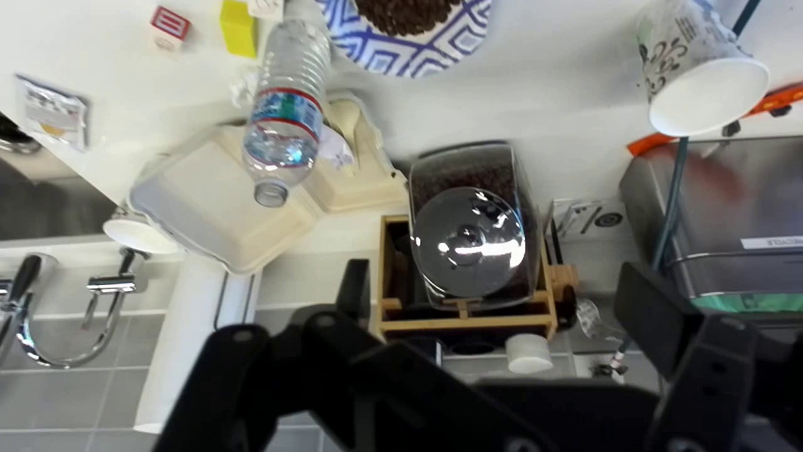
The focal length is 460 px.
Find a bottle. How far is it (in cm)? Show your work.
Location: (283, 130)
Edges: (254, 106), (321, 122)
Span in the image = √((321 - 254)² + (122 - 106)²) = 69 px
Real span ≈ 5.7 cm
Depth = focal length · real span / span in the image = 460 · 5.7 / 69 = 38.0 cm
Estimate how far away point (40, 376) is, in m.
0.84
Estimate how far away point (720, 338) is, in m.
0.11
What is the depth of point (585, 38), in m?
0.46
